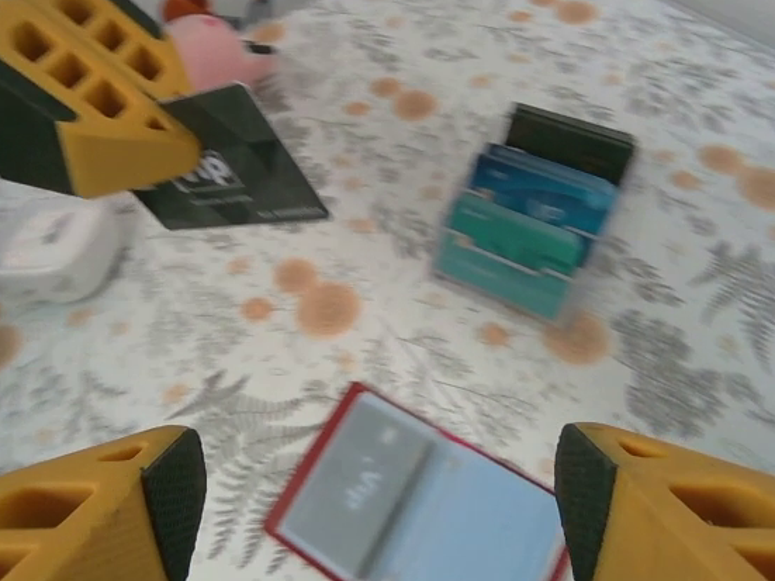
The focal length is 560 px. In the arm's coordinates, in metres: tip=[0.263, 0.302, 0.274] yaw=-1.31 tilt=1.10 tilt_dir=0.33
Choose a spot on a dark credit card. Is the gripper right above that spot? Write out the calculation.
Dark credit card: at (228, 168)
Going straight down, the gripper lands: below the picture
Error right in the picture ~ -0.053 m
Error up in the picture ~ 0.102 m
Picture right, in the arm's axes = (cos(yaw), sin(yaw)) = (cos(-1.31), sin(-1.31)) = (0.258, -0.966)
Picture up, in the arm's axes = (-sin(yaw), cos(yaw)) = (0.966, 0.258)
Move = error right * picture right + error up * picture up = -0.053 * (0.258, -0.966) + 0.102 * (0.966, 0.258) = (0.085, 0.078) m
Goal = tip + move = (0.263, 0.302) + (0.085, 0.078) = (0.348, 0.380) m
Distance to move = sqrt(0.085**2 + 0.078**2) = 0.115 m
Lined up (within 0.02 m)? 0.115 >= 0.02, so no
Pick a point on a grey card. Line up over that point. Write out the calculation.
Grey card: at (373, 488)
Going straight down, the gripper lands: below the picture
Error right in the picture ~ -0.040 m
Error up in the picture ~ 0.053 m
Picture right, in the arm's axes = (cos(yaw), sin(yaw)) = (cos(-1.31), sin(-1.31)) = (0.258, -0.966)
Picture up, in the arm's axes = (-sin(yaw), cos(yaw)) = (0.966, 0.258)
Move = error right * picture right + error up * picture up = -0.040 * (0.258, -0.966) + 0.053 * (0.966, 0.258) = (0.041, 0.052) m
Goal = tip + move = (0.263, 0.302) + (0.041, 0.052) = (0.304, 0.354) m
Distance to move = sqrt(0.041**2 + 0.052**2) = 0.066 m
Already lined up (within 0.02 m)? 0.066 >= 0.02, so no
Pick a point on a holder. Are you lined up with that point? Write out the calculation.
Holder: at (418, 521)
Going straight down, the gripper lands: below the picture
Error right in the picture ~ -0.014 m
Error up in the picture ~ 0.035 m
Picture right, in the arm's axes = (cos(yaw), sin(yaw)) = (cos(-1.31), sin(-1.31)) = (0.258, -0.966)
Picture up, in the arm's axes = (-sin(yaw), cos(yaw)) = (0.966, 0.258)
Move = error right * picture right + error up * picture up = -0.014 * (0.258, -0.966) + 0.035 * (0.966, 0.258) = (0.030, 0.023) m
Goal = tip + move = (0.263, 0.302) + (0.030, 0.023) = (0.293, 0.325) m
Distance to move = sqrt(0.030**2 + 0.023**2) = 0.038 m
Lined up (within 0.02 m)? 0.038 >= 0.02, so no
